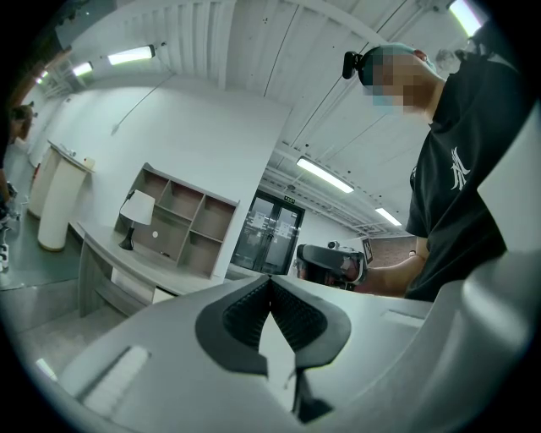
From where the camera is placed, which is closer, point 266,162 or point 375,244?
point 266,162

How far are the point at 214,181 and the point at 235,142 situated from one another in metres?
0.471

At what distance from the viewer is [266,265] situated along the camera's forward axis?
12.011 feet

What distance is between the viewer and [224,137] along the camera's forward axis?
112.5 centimetres

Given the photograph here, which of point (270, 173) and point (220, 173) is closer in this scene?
point (220, 173)

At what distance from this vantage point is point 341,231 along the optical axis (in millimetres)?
4524

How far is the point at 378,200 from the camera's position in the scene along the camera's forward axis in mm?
2699

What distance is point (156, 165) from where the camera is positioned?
887 millimetres

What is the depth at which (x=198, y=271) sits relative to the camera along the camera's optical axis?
819mm

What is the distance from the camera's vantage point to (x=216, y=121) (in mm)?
1131

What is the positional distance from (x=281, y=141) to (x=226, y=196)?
1748mm

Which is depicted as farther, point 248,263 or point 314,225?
point 314,225

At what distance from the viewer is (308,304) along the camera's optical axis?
64 millimetres

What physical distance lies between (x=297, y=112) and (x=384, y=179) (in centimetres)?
209.8

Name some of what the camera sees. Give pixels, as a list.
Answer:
- lamp [135, 212]

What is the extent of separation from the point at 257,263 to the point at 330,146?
339.7 cm

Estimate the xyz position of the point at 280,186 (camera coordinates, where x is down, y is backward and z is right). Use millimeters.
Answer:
(-801, -3508, 256)

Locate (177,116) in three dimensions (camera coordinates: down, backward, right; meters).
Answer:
(-1.094, -1.010, -1.029)
